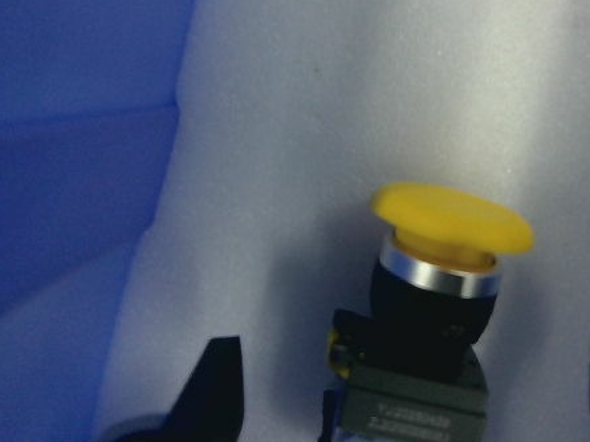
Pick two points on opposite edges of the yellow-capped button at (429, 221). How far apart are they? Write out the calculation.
True span ≈ 4.2 cm
Opposite edges: (371, 202), (521, 252)
Span in the image = √((521 − 371)² + (252 − 202)²) = 158 px
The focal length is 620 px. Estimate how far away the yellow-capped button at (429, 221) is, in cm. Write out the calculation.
Depth = focal length × true span ÷ span in the image = 620 × 4.2 ÷ 158 = 16.5 cm
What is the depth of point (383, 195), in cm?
16.9
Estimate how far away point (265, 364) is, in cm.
17.8
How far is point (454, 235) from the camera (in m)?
0.151
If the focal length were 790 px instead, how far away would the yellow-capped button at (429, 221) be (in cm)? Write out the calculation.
Depth = focal length × true span ÷ span in the image = 790 × 4.2 ÷ 158 = 21.0 cm
